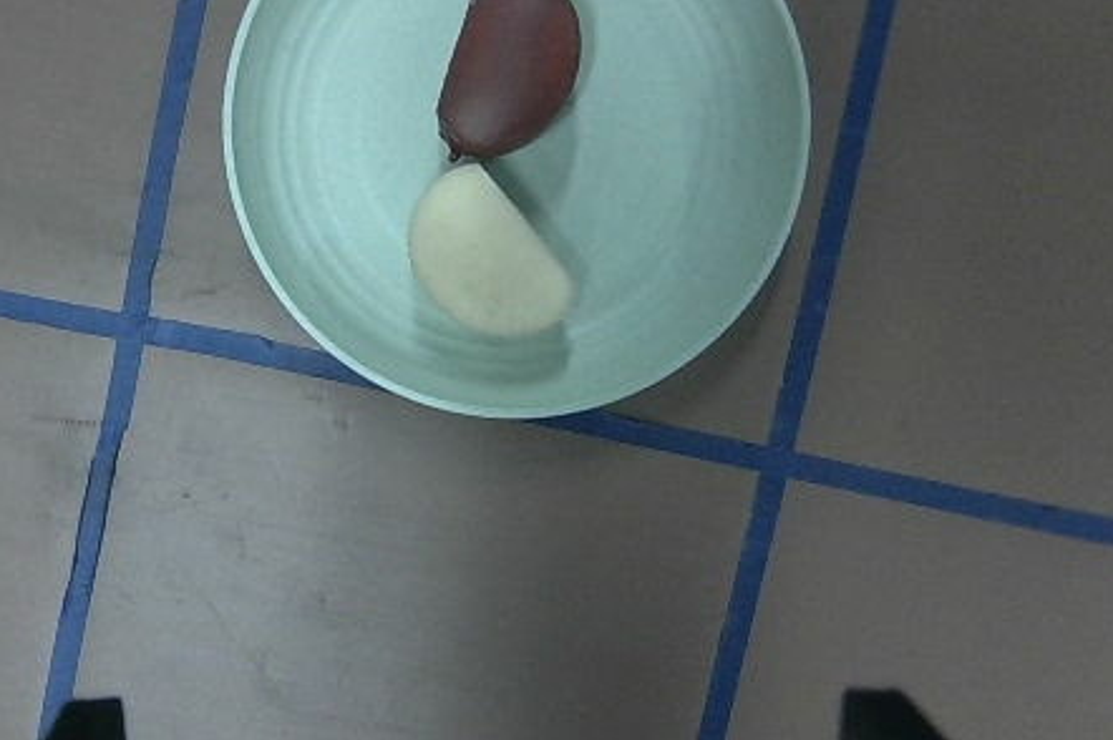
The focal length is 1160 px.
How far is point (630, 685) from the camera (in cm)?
43.6
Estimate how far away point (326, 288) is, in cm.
42.1
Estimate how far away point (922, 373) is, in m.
0.425
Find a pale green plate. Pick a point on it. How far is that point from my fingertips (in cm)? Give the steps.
Where the fingertips would meet: pixel (474, 721), depth ~ 16.0 cm
Pale green plate: pixel (661, 187), depth ~ 42.2 cm
Forward = object depth - fingertip depth = 42.2 - 16.0 = 26.2 cm
Right of the fingertips ~ 8.7 cm
Down from the fingertips ~ -9.8 cm
Straight-line distance = sqrt(forward**2 + right**2 + down**2) = sqrt(26.2**2 + 8.7**2 + (-9.8)**2) = 29.3 cm
